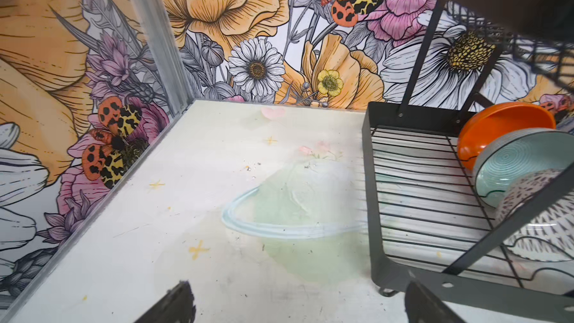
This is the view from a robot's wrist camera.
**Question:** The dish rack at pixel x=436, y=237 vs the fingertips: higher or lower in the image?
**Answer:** higher

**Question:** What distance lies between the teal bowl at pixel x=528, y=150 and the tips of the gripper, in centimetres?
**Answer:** roughly 38.8 centimetres

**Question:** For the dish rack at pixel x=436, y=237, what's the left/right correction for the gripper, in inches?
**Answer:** right by 7.1 inches

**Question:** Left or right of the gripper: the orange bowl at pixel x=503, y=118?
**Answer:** right

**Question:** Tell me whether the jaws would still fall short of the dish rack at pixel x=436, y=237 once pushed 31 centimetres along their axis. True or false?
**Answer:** false

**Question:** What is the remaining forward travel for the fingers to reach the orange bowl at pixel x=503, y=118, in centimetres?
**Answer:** roughly 26.1 centimetres

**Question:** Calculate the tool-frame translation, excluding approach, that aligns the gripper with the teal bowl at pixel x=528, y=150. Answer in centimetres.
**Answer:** right by 32.2 centimetres and down by 2.3 centimetres

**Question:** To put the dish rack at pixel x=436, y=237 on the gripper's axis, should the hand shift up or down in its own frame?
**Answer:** down

